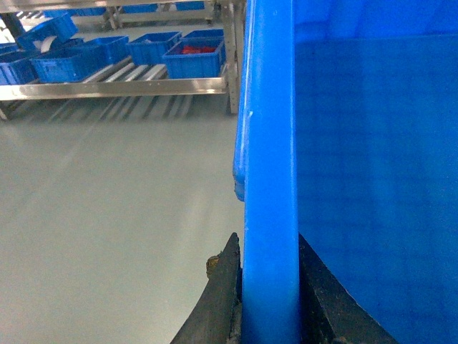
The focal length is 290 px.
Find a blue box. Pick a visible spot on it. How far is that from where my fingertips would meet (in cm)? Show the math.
Where the fingertips would meet: at (260, 244), depth ≈ 10.0 cm
Blue box: at (205, 64), depth ≈ 166.2 cm
Ahead = object depth - fingertip depth = 166.2 - 10.0 = 156.2 cm
Right of the fingertips ≈ -18.0 cm
Down from the fingertips ≈ -68.1 cm
Straight-line distance = sqrt(ahead^2 + right^2 + down^2) = sqrt(156.2^2 + (-18.0)^2 + (-68.1)^2) = 171.3 cm
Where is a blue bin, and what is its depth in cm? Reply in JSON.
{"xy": [67, 64], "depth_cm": 179.2}
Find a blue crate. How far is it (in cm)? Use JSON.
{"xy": [148, 49], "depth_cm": 206.7}
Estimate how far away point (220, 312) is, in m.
0.07
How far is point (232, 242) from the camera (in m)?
0.09
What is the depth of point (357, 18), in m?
0.27
